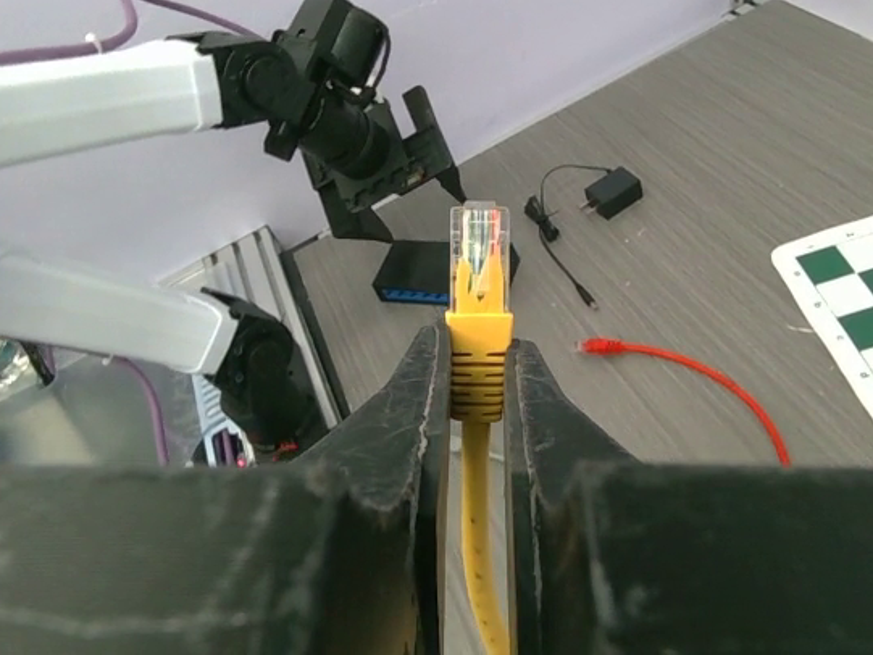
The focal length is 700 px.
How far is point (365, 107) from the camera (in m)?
0.606
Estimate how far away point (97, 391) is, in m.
0.774
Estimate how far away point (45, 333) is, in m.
0.444
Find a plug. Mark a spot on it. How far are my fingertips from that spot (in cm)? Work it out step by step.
Where the fingertips would meet: pixel (481, 349), depth ~ 14.9 cm
Plug: pixel (614, 194), depth ~ 71.7 cm
Ahead = object depth - fingertip depth = 71.7 - 14.9 = 56.8 cm
Right of the fingertips ~ 12.4 cm
Down from the fingertips ~ -9.4 cm
Total distance = sqrt(ahead**2 + right**2 + down**2) = sqrt(56.8**2 + 12.4**2 + (-9.4)**2) = 58.9 cm
